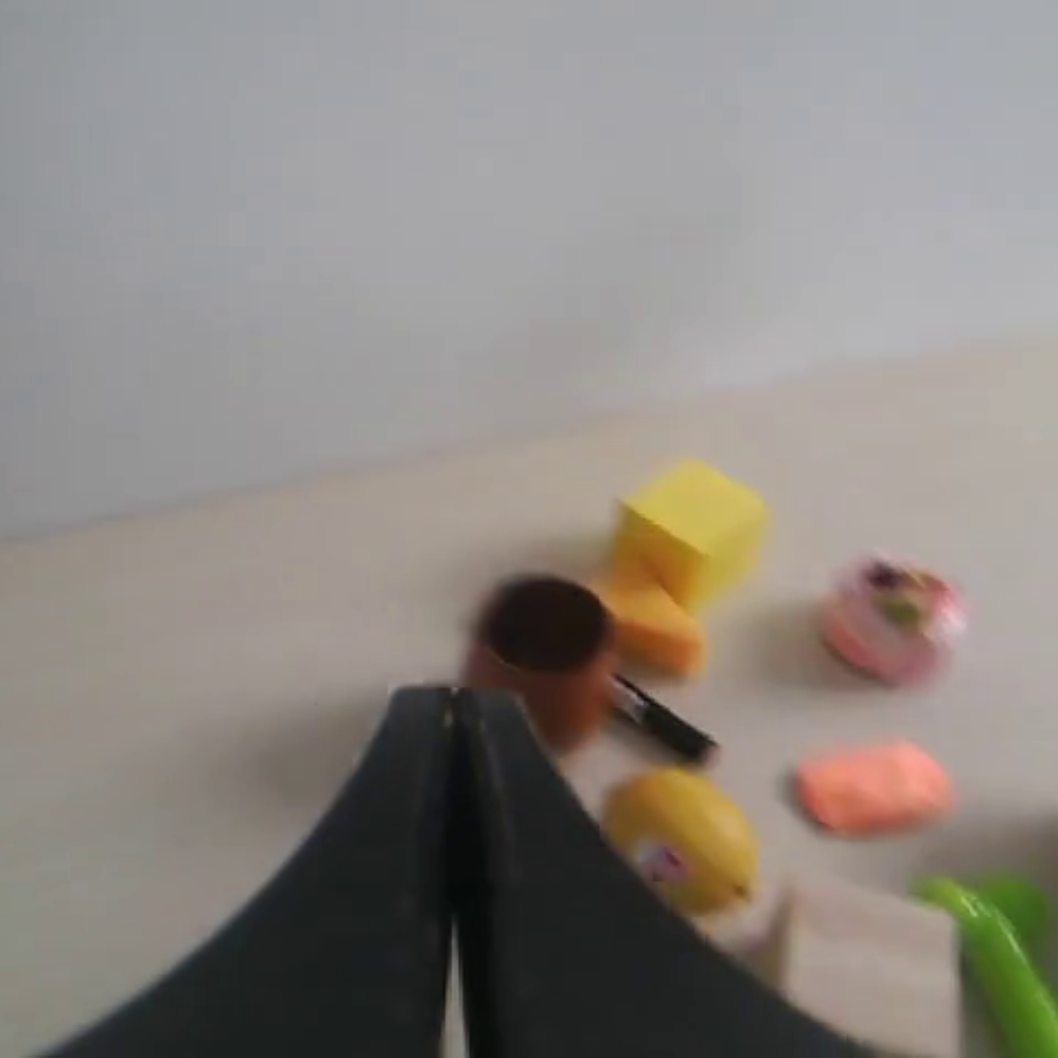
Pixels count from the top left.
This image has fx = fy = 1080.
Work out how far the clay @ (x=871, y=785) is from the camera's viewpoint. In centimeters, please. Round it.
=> 51 centimeters
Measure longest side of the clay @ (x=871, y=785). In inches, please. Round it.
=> 3 inches
